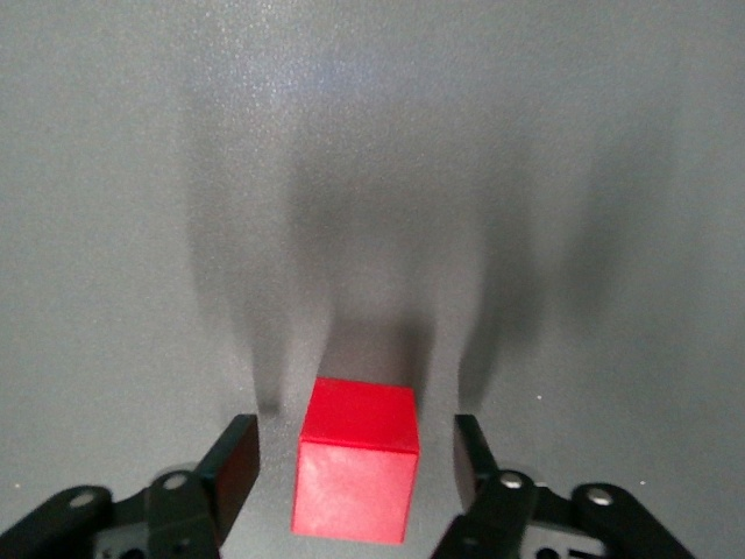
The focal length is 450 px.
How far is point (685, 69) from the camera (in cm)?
13.0
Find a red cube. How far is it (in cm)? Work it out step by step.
Location: (357, 451)
Opposite edges: (299, 454), (415, 467)
Span in pixels = sqrt((415 - 299)^2 + (467 - 454)^2) = 117 px
Physical span ≈ 3.3 cm
Depth = focal length * physical span / span in pixels = 450 * 3.3 / 117 = 12.7 cm
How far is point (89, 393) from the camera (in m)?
0.159
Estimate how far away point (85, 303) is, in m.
0.150
